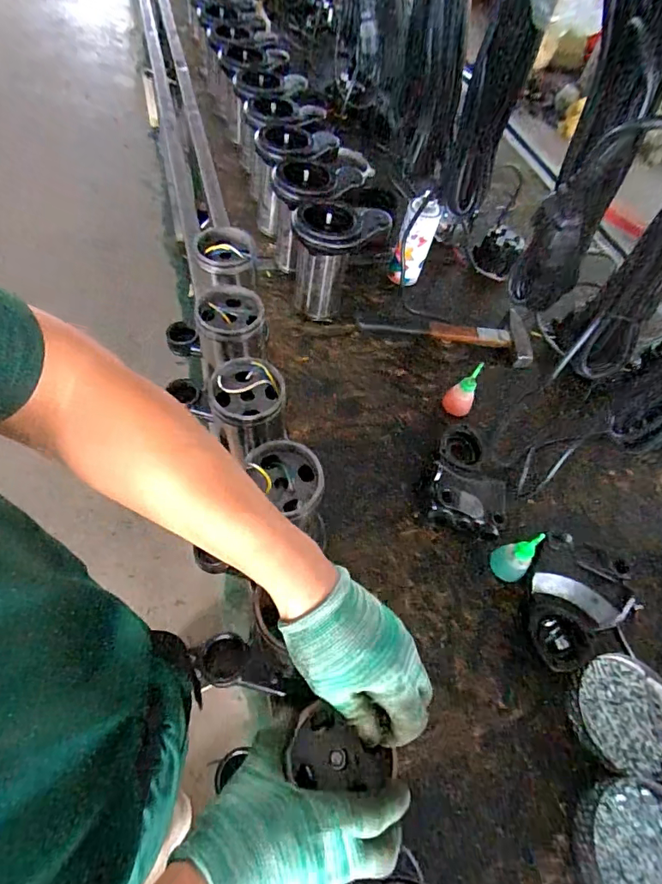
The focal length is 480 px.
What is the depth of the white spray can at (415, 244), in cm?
95.1
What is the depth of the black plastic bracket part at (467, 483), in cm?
71.9
